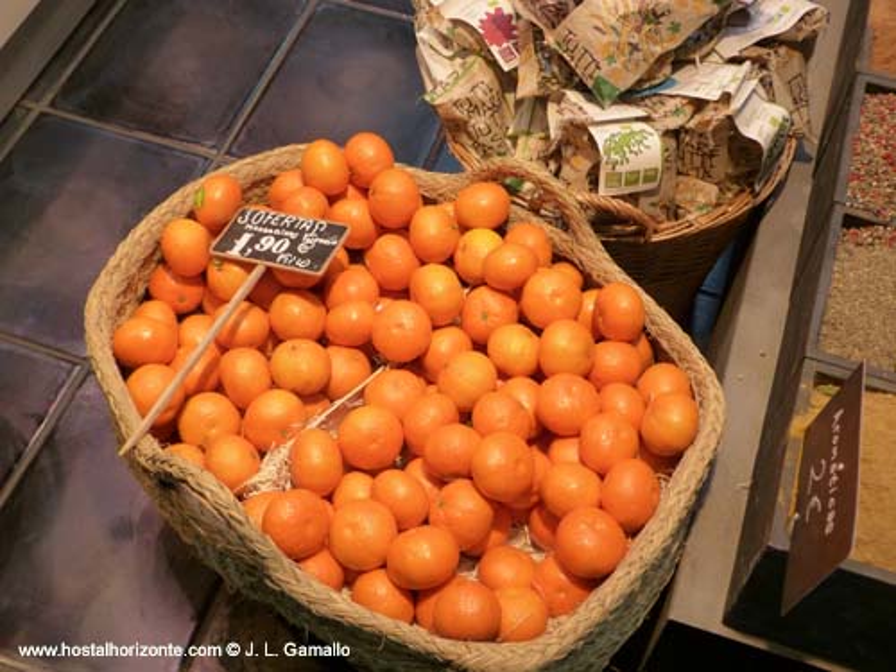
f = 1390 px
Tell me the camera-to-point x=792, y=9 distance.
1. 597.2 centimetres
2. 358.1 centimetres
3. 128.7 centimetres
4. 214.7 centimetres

3. 128.7 centimetres

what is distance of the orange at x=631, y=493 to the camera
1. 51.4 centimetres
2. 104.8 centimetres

2. 104.8 centimetres

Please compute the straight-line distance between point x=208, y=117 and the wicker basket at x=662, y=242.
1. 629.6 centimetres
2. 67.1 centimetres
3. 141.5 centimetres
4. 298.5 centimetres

2. 67.1 centimetres

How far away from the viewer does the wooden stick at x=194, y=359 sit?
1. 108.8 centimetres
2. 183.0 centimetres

1. 108.8 centimetres

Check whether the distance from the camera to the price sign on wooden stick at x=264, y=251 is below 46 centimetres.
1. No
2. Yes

1. No

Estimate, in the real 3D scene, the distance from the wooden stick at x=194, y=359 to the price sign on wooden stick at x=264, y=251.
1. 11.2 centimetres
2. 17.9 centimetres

1. 11.2 centimetres

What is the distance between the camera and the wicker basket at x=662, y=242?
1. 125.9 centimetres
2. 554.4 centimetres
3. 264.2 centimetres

1. 125.9 centimetres

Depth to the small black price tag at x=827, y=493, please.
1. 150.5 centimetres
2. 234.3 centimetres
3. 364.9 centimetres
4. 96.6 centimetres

4. 96.6 centimetres

